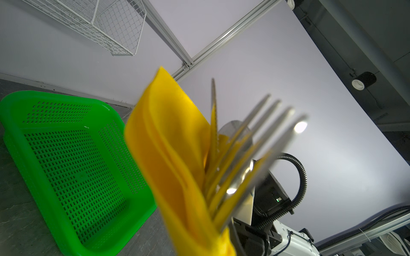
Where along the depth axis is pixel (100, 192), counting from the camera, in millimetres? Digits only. 414
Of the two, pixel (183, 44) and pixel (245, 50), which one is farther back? pixel (245, 50)
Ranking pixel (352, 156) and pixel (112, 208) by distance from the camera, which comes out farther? pixel (352, 156)
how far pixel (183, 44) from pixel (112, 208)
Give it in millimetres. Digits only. 630
